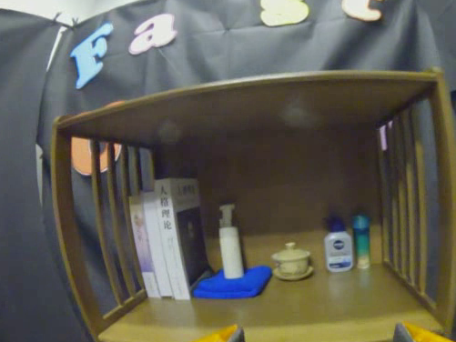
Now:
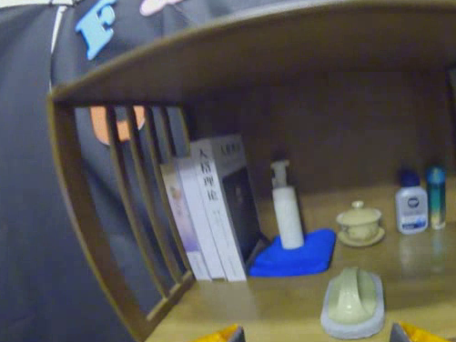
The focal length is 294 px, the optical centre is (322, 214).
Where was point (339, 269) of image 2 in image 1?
[271, 296]
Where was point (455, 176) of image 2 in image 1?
[378, 224]
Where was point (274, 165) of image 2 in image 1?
[222, 207]
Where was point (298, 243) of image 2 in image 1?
[238, 274]
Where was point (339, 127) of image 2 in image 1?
[278, 178]
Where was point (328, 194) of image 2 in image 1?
[267, 235]
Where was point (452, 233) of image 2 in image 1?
[376, 273]
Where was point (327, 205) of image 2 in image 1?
[265, 245]
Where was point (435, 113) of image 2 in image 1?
[363, 166]
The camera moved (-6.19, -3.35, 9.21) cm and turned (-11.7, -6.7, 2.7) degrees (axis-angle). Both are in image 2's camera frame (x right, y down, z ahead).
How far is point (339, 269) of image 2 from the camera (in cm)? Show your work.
Same point in image 1: (271, 296)
Lens distortion: too large to triangulate
Depth ≈ 47.9 cm
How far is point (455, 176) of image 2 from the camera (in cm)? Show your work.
Same point in image 1: (378, 224)
Lens distortion: too large to triangulate
Depth ≈ 55.3 cm
